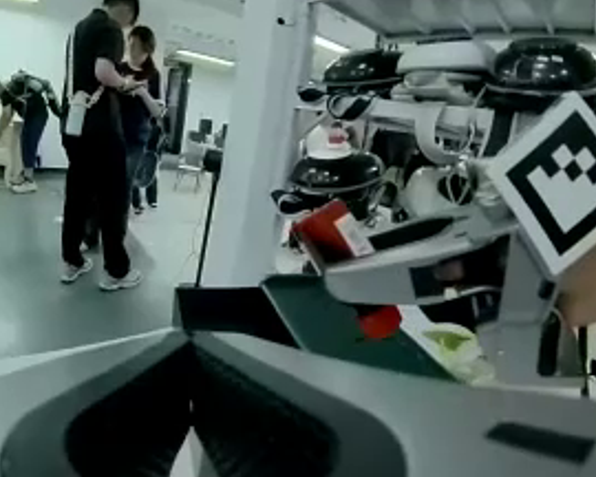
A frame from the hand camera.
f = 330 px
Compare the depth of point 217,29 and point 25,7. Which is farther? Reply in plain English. Point 217,29 is the more distant one.
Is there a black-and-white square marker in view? Yes, on the right.
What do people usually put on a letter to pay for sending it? A postage stamp
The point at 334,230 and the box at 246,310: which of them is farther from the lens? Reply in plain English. My answer is the box.
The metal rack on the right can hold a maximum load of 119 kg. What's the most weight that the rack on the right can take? The rack can hold up to 119 kg.
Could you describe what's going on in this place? A gripper is in the foreground of an indoor room, beside a metal rack loaded with black and white helmet-like or pot-like items and other objects. Two people stand close together on the left, looking down at something in their hands, while another person bends over in the background.
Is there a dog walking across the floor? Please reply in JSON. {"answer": false}
